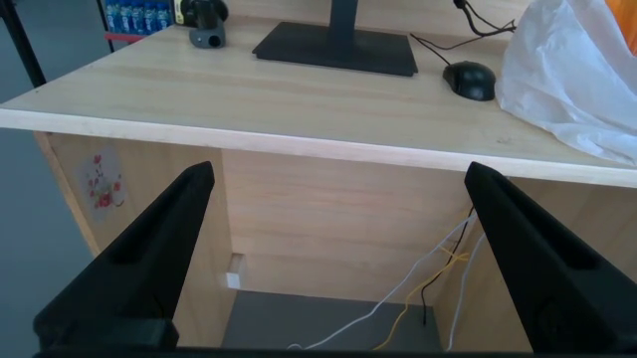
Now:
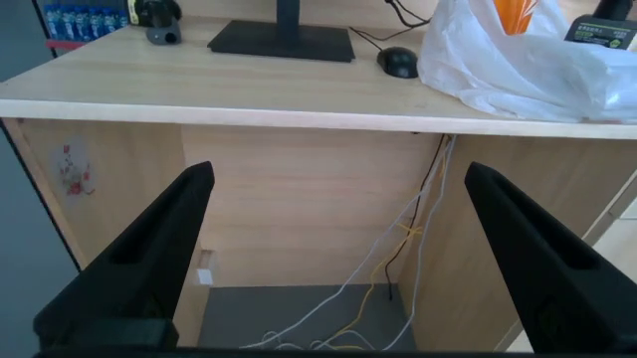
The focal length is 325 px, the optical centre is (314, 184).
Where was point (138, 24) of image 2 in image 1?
[183, 24]
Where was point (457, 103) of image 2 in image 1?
[550, 139]
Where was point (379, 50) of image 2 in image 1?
[446, 63]
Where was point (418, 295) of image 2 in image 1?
[458, 326]
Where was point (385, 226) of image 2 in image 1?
[427, 247]
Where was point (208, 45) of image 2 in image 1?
[253, 50]
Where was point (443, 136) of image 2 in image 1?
hidden
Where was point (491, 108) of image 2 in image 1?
[597, 150]
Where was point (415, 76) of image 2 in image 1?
[491, 98]
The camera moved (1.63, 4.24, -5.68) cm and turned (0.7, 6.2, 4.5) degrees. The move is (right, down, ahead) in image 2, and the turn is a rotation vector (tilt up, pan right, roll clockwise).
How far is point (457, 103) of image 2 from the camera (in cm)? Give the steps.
Same point in image 1: (550, 139)
Lens distortion: small
With the camera's turn undone = (550, 139) rotated by (-0.7, -6.2, -4.5) degrees = (496, 130)
Parallax in x = 496 - 457 = 39 px
Pixels from centre = 496 - 314 = 182 px
Depth = (focal length * move right - pixels from centre * move ahead) / parallax = (325 * 1.63 - 182 * (-5.68)) / 39 = (529.75 - (-1033.76)) / 39 = 1563.51 / 39 = 40.1 cm
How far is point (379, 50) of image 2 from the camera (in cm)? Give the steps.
Same point in image 1: (446, 63)
Lens distortion: small
With the camera's turn undone = (446, 63) rotated by (-0.7, -6.2, -4.5) degrees = (397, 63)
Parallax in x = 397 - 379 = 18 px
Pixels from centre = 397 - 314 = 83 px
Depth = (focal length * move right - pixels from centre * move ahead) / parallax = (325 * 1.63 - 83 * (-5.68)) / 18 = (529.75 - (-471.44)) / 18 = 1001.19 / 18 = 55.6 cm
